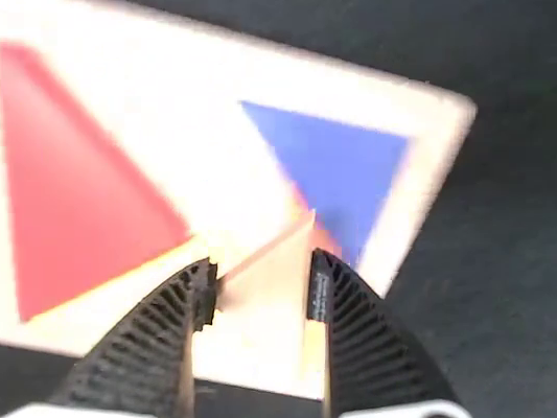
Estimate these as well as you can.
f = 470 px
<question>Which would the camera see as farther away: the red triangle seen at <73, 171> or the point at <230, 388>?</question>
<answer>the point at <230, 388></answer>
<question>What's the depth to the blue triangle seen at <328, 166> in centimetres? No need to be exact.</question>
<answer>13 cm</answer>
<question>the camera and the point at <462, 268> less than 27 cm apart? (yes/no)</question>
<answer>yes</answer>
<question>How far off is the point at <156, 214> from whoever took this picture in centimetres? No need to be exact.</question>
<answer>14 cm</answer>
<question>Which is farther from the spot the photo was taken from, the point at <496, 141> or the point at <501, 414>?</question>
<answer>the point at <501, 414></answer>
<question>Give me the range from the camera to the point at <468, 124>. (in centimetres) No need to be exact.</question>
<answer>13 cm</answer>
<question>How far off is the point at <108, 97> from whoever took this picture in centimetres? No need to be exact.</question>
<answer>12 cm</answer>
<question>How far from the blue triangle seen at <328, 166> is the red triangle seen at <73, 171> in centimetres? No need to be exact.</question>
<answer>7 cm</answer>
